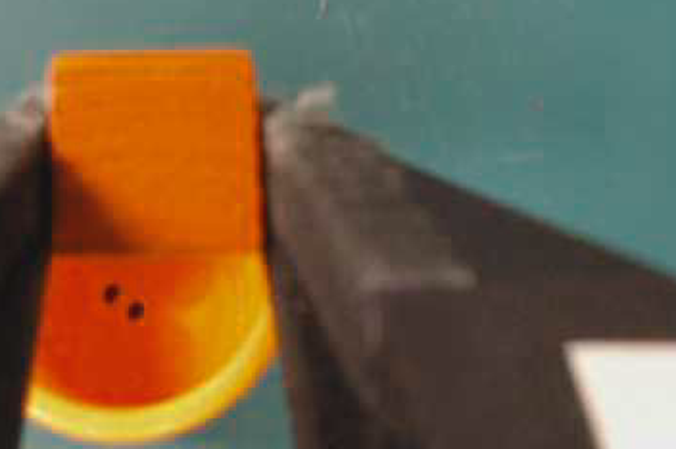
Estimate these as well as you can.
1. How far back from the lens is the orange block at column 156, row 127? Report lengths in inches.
About 5.6 inches from the camera.
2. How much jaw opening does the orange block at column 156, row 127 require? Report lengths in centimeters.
Looks like 2.3 centimeters.
